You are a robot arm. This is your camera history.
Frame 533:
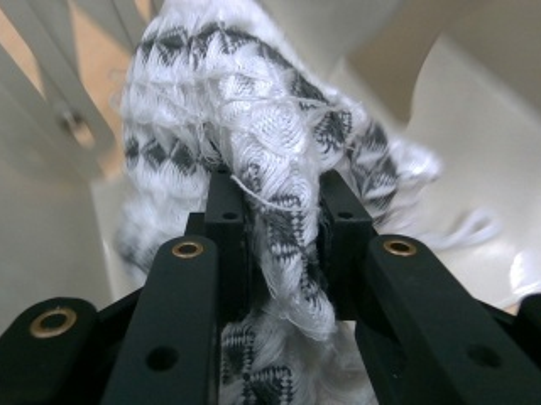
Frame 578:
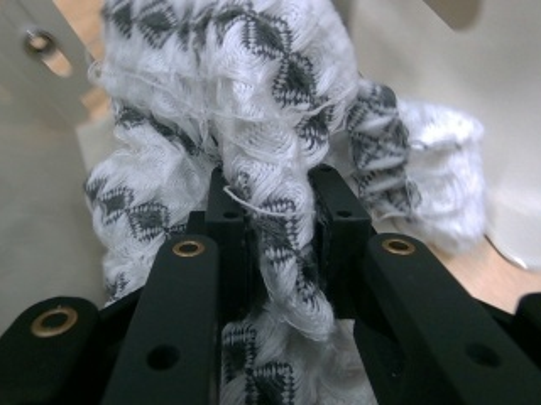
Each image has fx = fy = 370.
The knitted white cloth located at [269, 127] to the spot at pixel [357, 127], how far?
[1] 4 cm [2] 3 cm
2

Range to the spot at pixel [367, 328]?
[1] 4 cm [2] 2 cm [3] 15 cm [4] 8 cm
4

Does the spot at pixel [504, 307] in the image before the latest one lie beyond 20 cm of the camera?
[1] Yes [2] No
2

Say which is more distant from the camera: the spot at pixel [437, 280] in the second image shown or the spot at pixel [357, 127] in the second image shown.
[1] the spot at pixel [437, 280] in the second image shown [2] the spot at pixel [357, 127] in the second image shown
2

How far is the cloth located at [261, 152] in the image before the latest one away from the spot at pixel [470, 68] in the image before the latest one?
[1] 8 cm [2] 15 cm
2

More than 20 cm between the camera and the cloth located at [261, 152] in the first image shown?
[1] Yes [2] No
2

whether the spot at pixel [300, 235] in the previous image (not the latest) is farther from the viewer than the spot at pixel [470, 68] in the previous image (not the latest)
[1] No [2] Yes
1

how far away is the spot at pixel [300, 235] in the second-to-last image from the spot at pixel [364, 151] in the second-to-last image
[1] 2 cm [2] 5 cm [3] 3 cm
3

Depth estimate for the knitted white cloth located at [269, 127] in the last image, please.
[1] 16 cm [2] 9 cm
2

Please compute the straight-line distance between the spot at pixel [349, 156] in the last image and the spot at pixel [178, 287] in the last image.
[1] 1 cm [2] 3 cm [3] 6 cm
3

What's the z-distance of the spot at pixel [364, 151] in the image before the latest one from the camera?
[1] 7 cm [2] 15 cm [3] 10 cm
3

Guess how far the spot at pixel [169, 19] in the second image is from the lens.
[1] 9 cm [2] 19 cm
1

